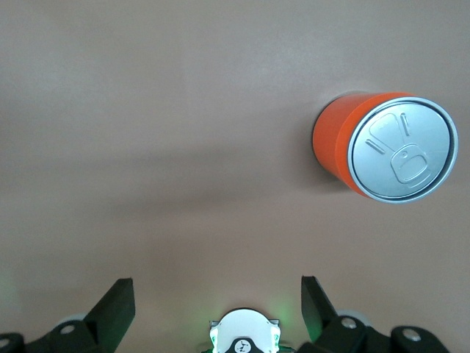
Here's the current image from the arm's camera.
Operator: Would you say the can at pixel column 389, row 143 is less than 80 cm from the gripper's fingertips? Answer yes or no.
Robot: yes
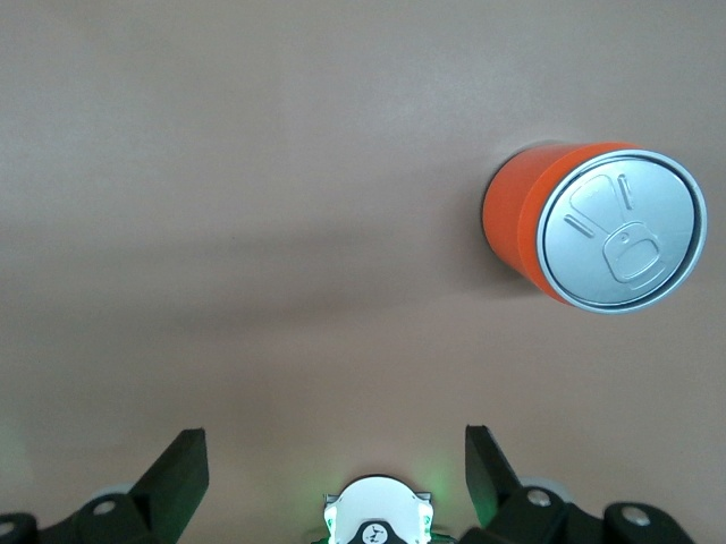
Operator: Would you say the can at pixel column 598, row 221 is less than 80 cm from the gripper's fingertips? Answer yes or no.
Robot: yes
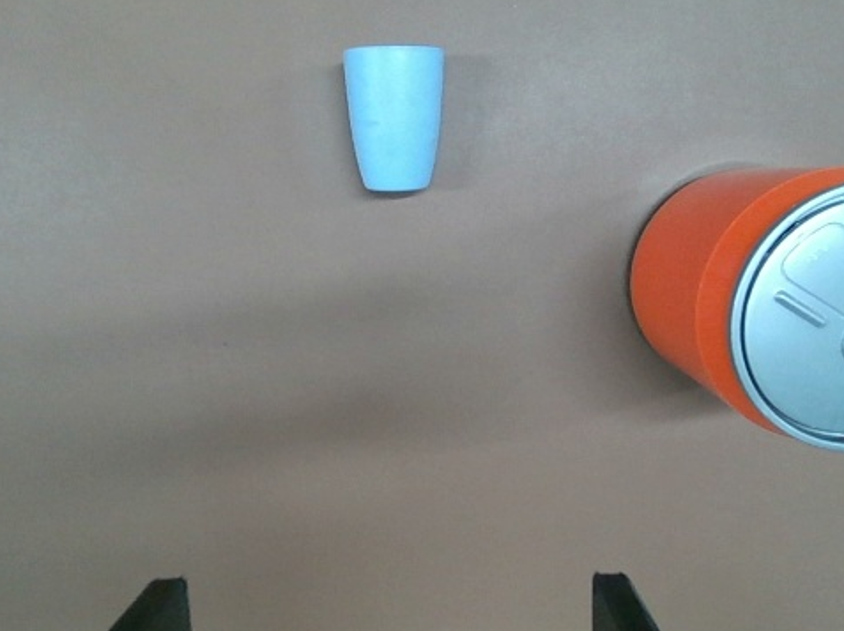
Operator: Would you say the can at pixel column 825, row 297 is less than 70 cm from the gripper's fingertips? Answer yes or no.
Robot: yes
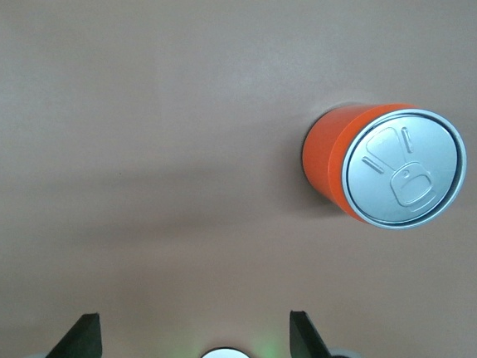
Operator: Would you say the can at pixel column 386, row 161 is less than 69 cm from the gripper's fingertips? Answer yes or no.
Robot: yes
